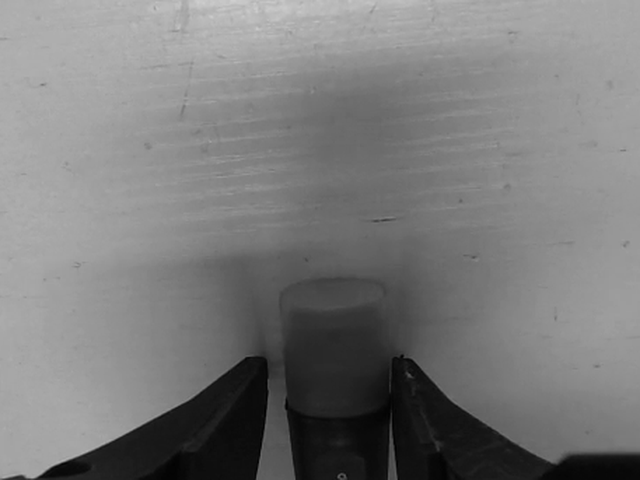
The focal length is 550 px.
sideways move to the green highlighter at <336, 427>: 0.3 cm to the right
